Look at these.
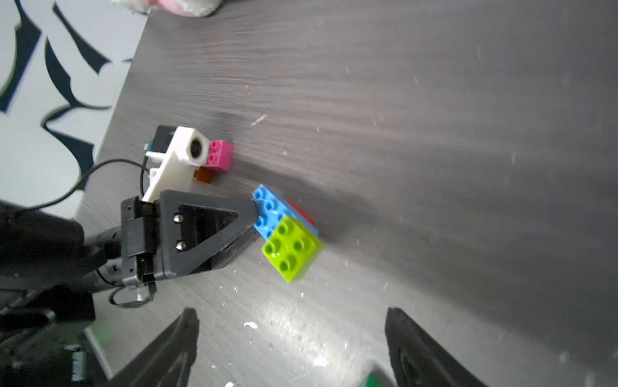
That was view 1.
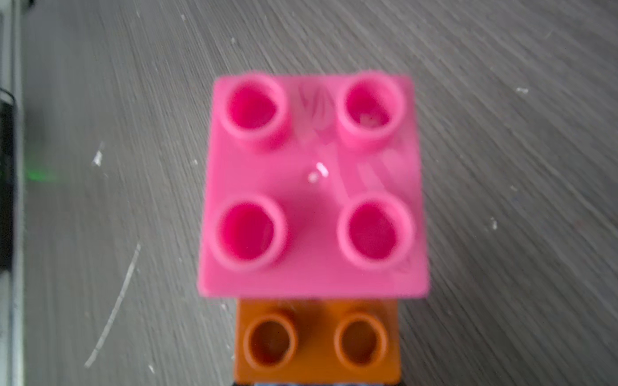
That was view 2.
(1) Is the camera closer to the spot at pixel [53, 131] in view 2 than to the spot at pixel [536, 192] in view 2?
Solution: No.
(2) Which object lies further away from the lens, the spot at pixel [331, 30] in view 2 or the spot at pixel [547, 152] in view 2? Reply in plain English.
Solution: The spot at pixel [331, 30] in view 2 is further.
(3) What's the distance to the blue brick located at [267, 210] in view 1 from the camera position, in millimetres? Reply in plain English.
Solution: It's about 180 mm away.
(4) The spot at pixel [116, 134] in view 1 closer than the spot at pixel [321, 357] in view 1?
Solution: No.
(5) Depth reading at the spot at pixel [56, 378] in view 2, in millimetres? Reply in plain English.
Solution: Estimated at 210 mm.
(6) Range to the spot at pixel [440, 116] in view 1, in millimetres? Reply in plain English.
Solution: It's roughly 172 mm from the lens.
